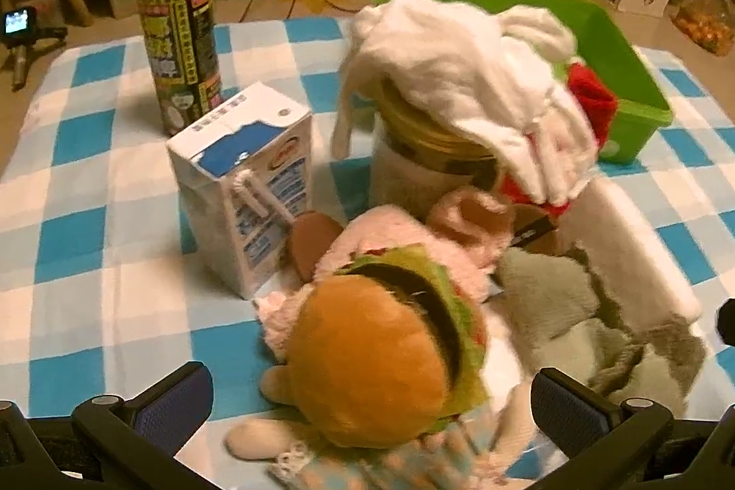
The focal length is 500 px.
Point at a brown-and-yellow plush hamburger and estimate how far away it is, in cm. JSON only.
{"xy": [385, 353], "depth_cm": 16.7}
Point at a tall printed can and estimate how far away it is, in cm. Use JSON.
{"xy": [176, 6], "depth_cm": 26.5}
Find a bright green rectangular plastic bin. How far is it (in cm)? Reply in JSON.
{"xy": [605, 48], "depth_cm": 43.5}
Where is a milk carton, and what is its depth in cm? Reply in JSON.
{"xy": [242, 162], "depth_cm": 21.0}
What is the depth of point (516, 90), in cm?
20.0
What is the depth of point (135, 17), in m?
1.01
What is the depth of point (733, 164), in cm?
42.1
